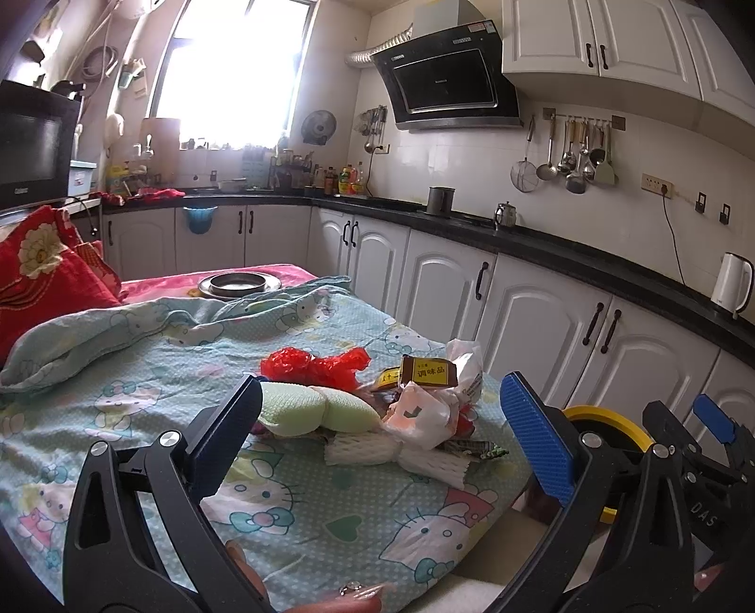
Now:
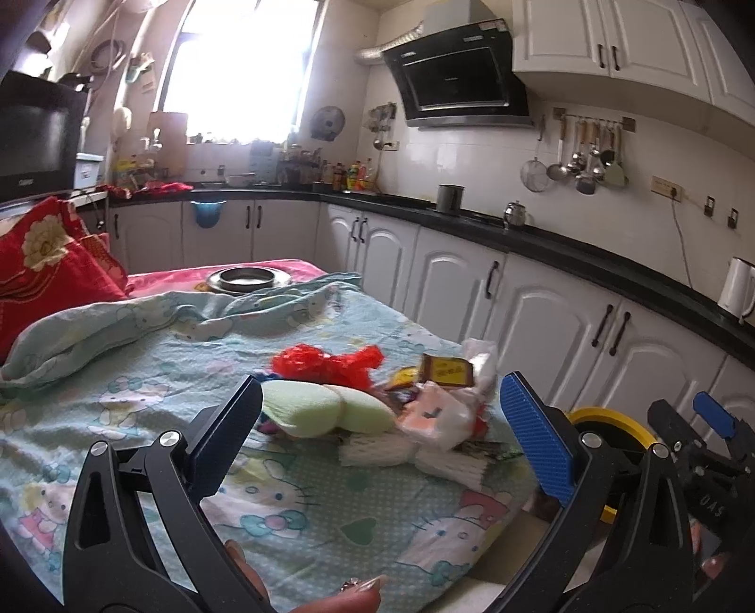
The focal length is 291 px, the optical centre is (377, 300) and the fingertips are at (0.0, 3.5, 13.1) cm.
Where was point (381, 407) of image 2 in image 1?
[365, 407]
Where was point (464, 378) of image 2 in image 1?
[446, 378]
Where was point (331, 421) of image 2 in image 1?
[315, 421]
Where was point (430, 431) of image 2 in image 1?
[410, 430]
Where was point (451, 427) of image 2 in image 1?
[432, 427]
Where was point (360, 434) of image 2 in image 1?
[344, 434]
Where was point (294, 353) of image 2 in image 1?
[281, 356]
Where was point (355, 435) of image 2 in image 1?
[339, 434]
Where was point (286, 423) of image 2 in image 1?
[271, 423]
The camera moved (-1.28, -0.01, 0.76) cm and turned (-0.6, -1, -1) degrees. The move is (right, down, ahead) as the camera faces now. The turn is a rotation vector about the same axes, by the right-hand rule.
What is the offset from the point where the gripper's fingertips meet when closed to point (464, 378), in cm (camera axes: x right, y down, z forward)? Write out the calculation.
Same point in image 1: (446, 378)
Lens distortion: too large to triangulate
Estimated depth ≈ 26.2 cm
Right of the camera ≈ 8.3 cm
Down from the camera ≈ 7.5 cm
Offset = (right, down, depth) - fingertips = (8.3, 7.5, 26.2) - (0.0, 3.5, 13.1) = (8.3, 4.0, 13.1) cm
Between the fingers? no
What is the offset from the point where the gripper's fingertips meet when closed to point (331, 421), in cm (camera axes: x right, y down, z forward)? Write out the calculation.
Same point in image 1: (315, 421)
Lens distortion: too large to triangulate
Estimated depth ≈ 23.2 cm
Right of the camera ≈ -3.9 cm
Down from the camera ≈ 10.4 cm
Offset = (right, down, depth) - fingertips = (-3.9, 10.4, 23.2) - (0.0, 3.5, 13.1) = (-3.9, 6.9, 10.1) cm
Between the fingers? no
